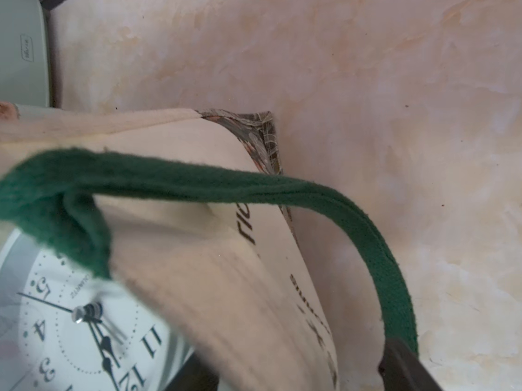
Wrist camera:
1. Is the white round twin-bell alarm clock @ (x=80, y=358) sitting left or right of the fingertips?
left
2. How far should I advance the hand so its fingertips are level with the white round twin-bell alarm clock @ (x=80, y=358) in cm?
2.8
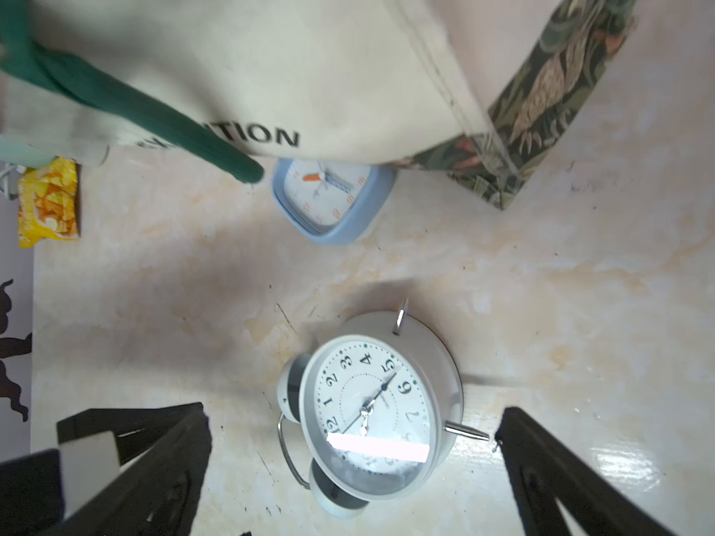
3. Is the alarm clock @ (x=328, y=196) sitting left or right of the fingertips?
left
4. How far should I advance the hand so its fingertips are level with the alarm clock @ (x=328, y=196) in cm?
18.9
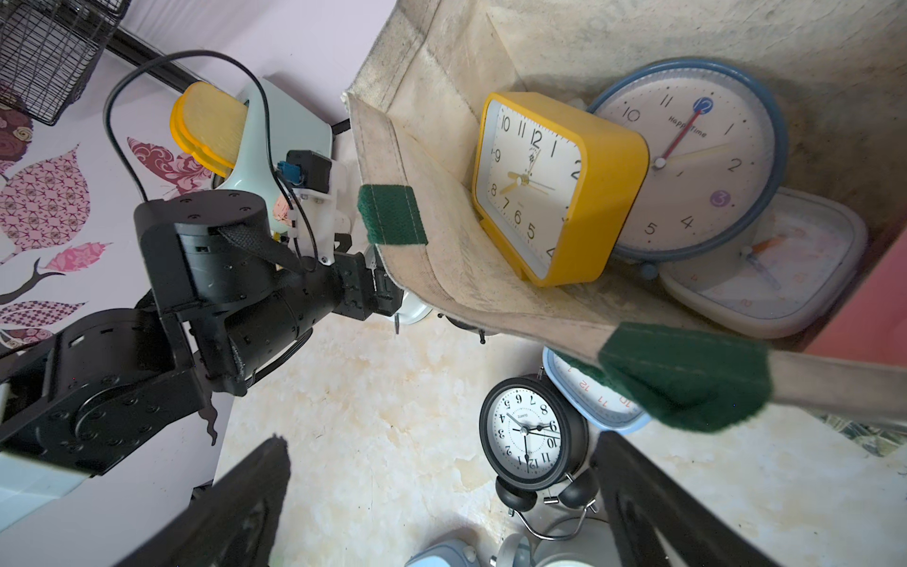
5. Is the blue-rimmed round clock @ (x=706, y=119) sitting left or right of the fingertips?
right
6. How far should I advance the hand so its fingertips are level with the yellow casing @ (x=612, y=146) in cm?
12.5
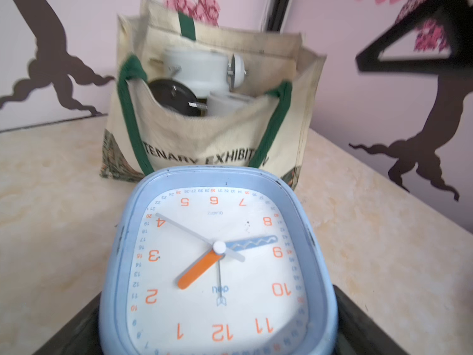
7. Is the canvas bag @ (x=152, y=138) sitting left or right of the fingertips?
left
8. How far should I advance the hand so its fingertips are level with the canvas bag @ (x=152, y=138) in cm?
15.5
